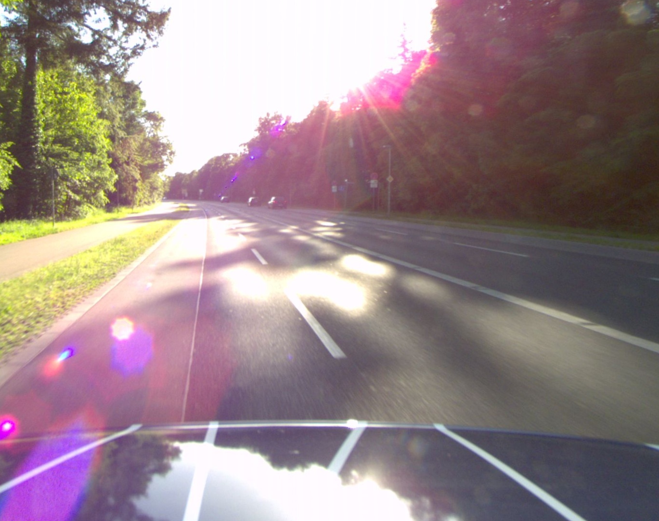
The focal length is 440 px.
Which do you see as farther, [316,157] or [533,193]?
[316,157]

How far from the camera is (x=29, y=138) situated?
1895cm

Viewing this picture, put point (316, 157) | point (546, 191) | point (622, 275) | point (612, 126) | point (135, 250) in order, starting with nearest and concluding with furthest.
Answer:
point (622, 275) < point (135, 250) < point (612, 126) < point (546, 191) < point (316, 157)

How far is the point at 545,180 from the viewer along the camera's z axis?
942 inches

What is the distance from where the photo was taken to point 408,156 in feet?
136

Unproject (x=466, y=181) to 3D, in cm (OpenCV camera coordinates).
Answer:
(813, -519, 3059)

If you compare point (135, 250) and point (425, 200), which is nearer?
point (135, 250)

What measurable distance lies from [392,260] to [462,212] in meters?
21.1

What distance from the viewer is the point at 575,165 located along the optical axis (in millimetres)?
22062

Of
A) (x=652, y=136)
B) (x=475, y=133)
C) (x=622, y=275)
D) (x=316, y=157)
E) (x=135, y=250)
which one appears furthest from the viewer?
(x=316, y=157)

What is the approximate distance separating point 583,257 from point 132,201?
4593cm

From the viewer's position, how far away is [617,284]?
29.9ft

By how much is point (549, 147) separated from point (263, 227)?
1379 centimetres

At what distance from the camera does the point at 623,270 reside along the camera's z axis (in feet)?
34.1

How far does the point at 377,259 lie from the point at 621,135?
1622 centimetres

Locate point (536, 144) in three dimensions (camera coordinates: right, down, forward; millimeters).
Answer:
(9194, -5551, 23135)

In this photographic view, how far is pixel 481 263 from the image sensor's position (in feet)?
37.2

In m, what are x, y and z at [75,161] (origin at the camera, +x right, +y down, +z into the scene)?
(-15.53, -5.90, 23.57)

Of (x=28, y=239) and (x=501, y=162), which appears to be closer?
(x=28, y=239)

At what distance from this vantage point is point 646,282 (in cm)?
935

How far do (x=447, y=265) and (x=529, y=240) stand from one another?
6.30 meters

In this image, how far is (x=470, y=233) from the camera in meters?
18.6

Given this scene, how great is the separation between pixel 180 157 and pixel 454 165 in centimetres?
4854
